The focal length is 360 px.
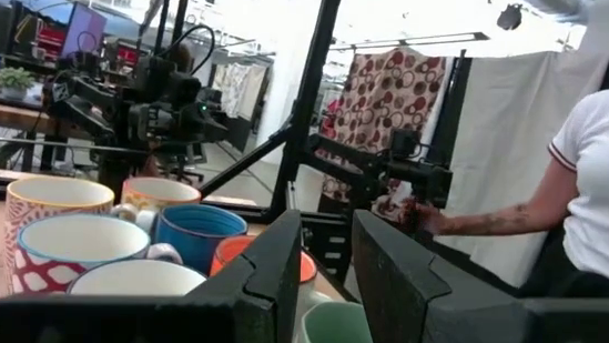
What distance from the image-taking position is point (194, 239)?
31.6 cm

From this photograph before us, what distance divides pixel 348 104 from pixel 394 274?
10.902ft

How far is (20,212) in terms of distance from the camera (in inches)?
11.60

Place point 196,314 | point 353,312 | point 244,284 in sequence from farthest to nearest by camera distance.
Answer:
point 353,312 → point 244,284 → point 196,314

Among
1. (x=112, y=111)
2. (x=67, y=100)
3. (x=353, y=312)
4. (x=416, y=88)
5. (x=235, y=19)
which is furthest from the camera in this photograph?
(x=235, y=19)

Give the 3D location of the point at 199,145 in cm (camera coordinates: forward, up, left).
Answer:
(62.8, 4.5, 18.5)

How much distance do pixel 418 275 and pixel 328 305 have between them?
0.721 ft

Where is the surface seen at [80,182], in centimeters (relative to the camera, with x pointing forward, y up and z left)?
(36.7, -1.1, 23.2)

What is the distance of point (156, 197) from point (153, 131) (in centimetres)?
22.0

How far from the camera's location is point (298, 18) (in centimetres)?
508.4

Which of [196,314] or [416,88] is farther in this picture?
[416,88]

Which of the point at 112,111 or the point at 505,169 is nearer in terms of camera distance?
the point at 112,111

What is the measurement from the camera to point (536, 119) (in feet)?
6.815

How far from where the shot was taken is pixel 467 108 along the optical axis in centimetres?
245.7

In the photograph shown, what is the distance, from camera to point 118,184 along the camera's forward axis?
27.06 inches

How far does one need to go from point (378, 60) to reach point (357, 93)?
342 millimetres

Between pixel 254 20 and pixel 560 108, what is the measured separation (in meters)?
4.268

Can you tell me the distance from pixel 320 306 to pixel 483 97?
247.4 cm

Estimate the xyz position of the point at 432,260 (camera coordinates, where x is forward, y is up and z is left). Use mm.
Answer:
(74, -18, -26)

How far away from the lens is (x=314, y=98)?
82.5 cm

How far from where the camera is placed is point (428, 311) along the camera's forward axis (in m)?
0.059

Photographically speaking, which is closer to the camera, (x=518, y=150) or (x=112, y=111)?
(x=112, y=111)

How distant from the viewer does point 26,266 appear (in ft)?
0.749
